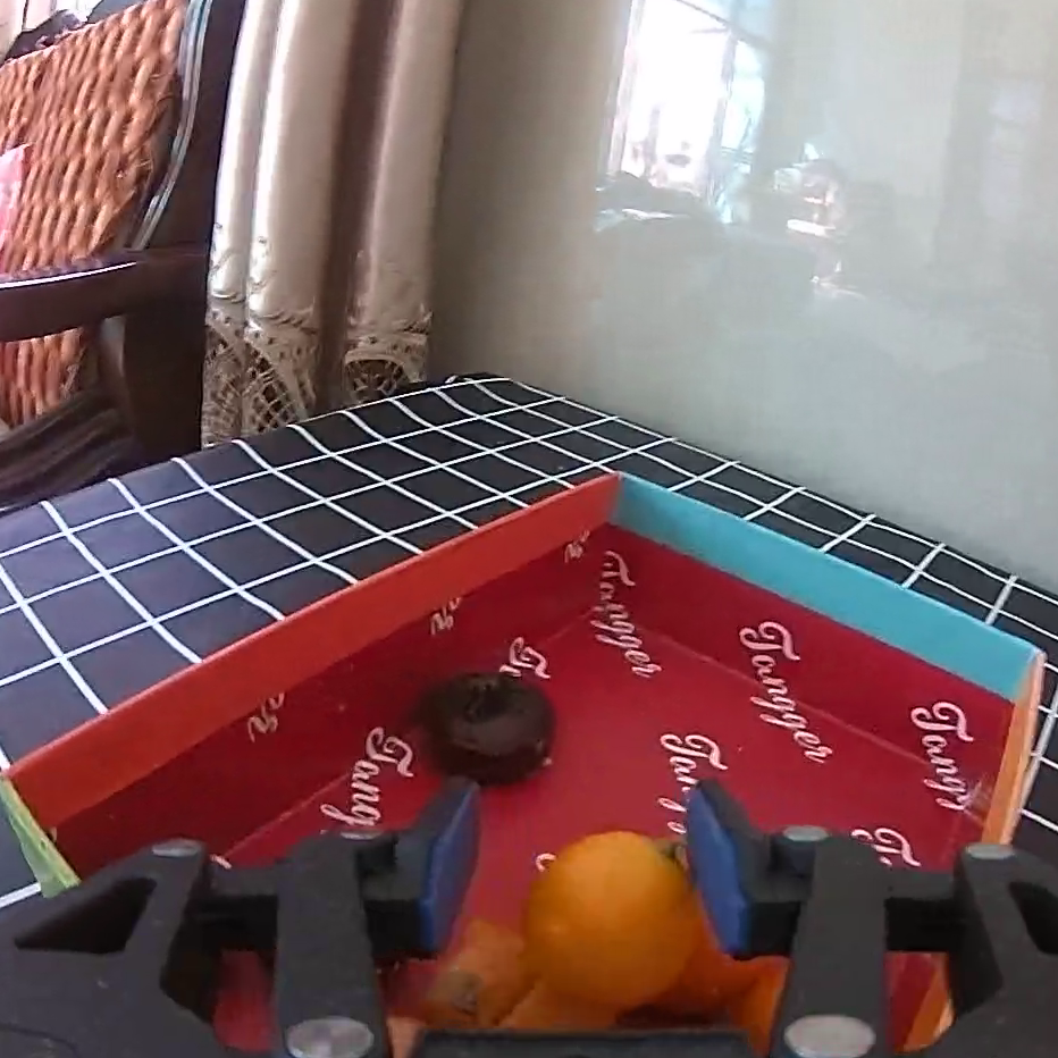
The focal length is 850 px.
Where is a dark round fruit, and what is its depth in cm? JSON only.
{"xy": [488, 725], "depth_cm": 23.3}
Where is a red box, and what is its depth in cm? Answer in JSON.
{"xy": [333, 646], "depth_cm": 20.8}
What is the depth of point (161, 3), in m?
0.59
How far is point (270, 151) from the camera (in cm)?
50.0
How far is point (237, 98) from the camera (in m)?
0.51
